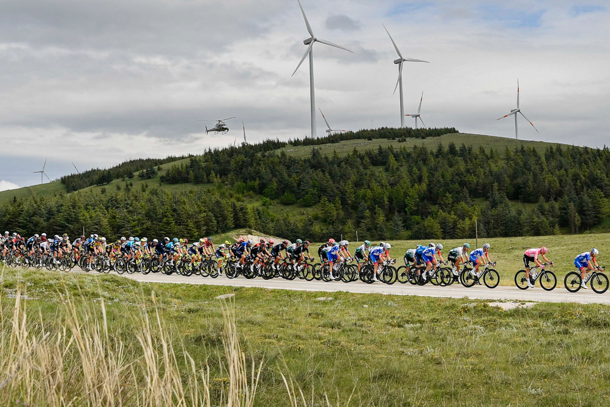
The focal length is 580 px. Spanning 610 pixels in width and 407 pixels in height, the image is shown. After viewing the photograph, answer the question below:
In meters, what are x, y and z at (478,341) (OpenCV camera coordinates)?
(3.96, 3.15, 13.13)

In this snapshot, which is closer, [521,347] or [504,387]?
[504,387]

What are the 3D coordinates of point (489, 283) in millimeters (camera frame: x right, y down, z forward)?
(8048, 3474, 25110)

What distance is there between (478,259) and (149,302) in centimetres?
1406

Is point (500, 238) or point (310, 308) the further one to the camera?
point (500, 238)

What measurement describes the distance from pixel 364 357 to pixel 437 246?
15.5 m

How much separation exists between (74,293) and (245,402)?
52.6 ft

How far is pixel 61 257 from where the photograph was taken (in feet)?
129

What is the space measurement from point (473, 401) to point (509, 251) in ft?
163

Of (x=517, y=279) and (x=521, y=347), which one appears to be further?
(x=517, y=279)

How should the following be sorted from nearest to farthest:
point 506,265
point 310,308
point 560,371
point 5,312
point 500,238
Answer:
point 5,312
point 560,371
point 310,308
point 506,265
point 500,238

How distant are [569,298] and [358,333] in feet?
32.0

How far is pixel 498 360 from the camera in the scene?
37.3 ft

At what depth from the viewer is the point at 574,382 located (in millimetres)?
9742

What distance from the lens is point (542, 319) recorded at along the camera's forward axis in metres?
15.9

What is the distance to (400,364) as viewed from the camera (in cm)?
1088

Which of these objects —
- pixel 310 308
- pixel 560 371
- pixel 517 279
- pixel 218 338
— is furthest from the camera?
pixel 517 279

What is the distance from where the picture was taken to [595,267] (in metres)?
21.9

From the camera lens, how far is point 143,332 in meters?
3.87

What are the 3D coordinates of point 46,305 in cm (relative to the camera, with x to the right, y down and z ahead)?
(-622, 246, 1389)

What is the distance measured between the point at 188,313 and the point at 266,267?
48.6ft

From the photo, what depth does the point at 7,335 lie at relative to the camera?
663 centimetres

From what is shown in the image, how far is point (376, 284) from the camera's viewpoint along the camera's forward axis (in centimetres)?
2770
